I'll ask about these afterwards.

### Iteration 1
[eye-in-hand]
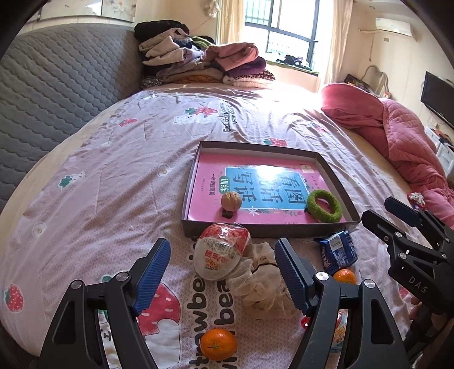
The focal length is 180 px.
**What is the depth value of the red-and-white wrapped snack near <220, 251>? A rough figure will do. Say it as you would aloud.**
Eighteen centimetres


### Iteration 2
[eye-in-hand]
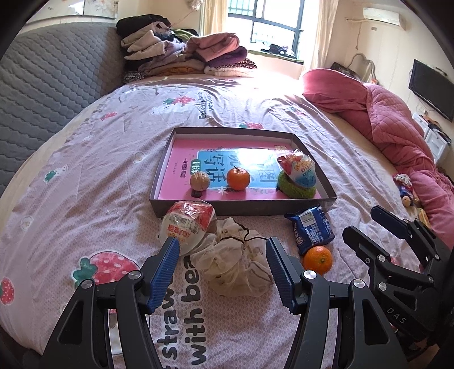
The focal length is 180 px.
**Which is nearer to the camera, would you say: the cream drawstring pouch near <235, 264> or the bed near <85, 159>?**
The cream drawstring pouch

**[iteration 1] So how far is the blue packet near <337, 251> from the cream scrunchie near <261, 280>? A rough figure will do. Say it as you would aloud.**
Fourteen centimetres

